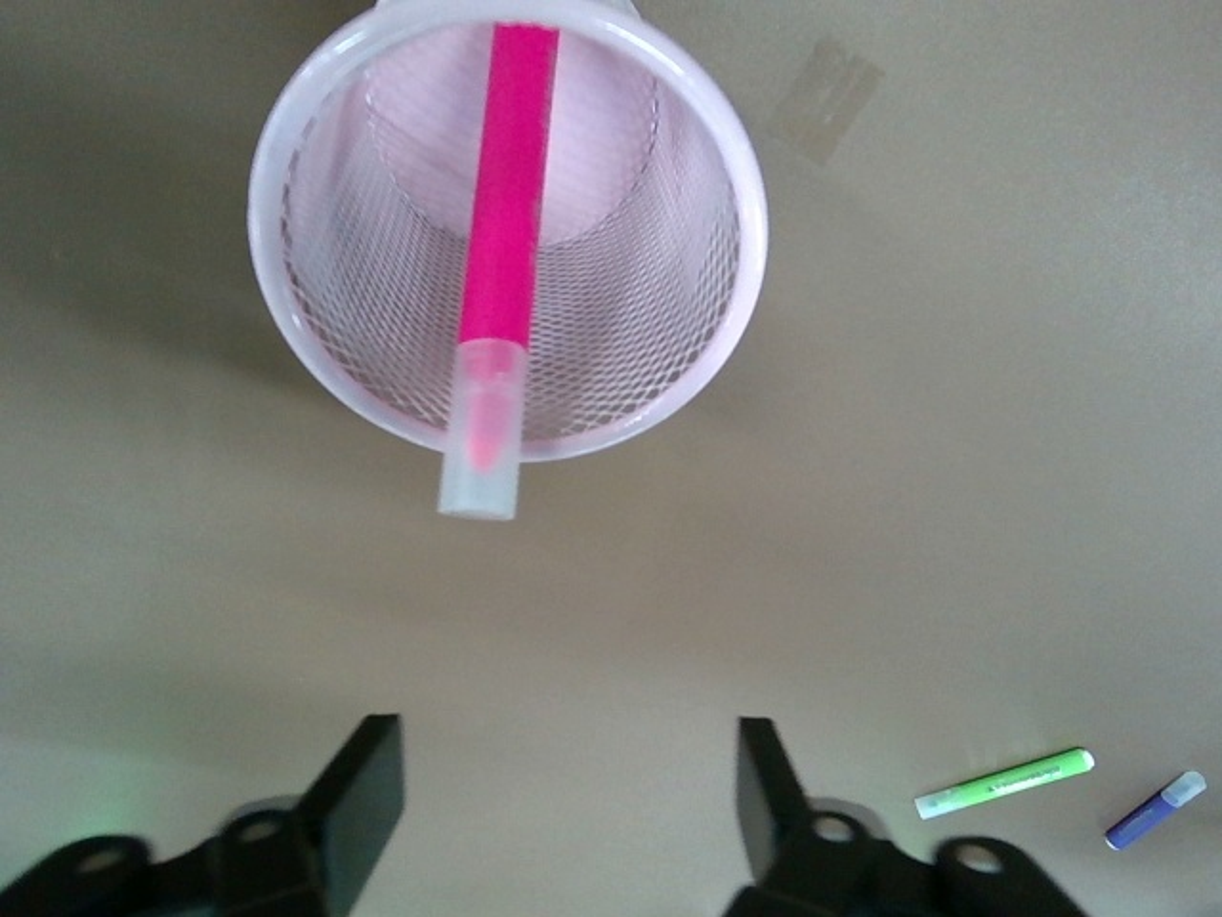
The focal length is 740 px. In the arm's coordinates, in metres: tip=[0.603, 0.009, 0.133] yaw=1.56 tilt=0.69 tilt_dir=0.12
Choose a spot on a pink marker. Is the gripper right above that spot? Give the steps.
Pink marker: at (499, 295)
Spot straight below the gripper: (541, 371)
Gap right in the picture: about -0.006 m
Gap up in the picture: about 0.077 m
Picture right, in the arm's axes = (cos(yaw), sin(yaw)) = (cos(1.56), sin(1.56)) = (0.011, 1.000)
Picture up, in the arm's axes = (-sin(yaw), cos(yaw)) = (-1.000, 0.011)
Move = gap right * picture right + gap up * picture up = -0.006 * (0.011, 1.000) + 0.077 * (-1.000, 0.011) = (-0.077, -0.005) m
Target = tip + move = (0.603, 0.009) + (-0.077, -0.005) = (0.526, 0.004) m
Distance to move = sqrt((-0.077)^2 + (-0.005)^2) = 0.077 m
Lined up (within 0.02 m)? 0.077 >= 0.02, so no
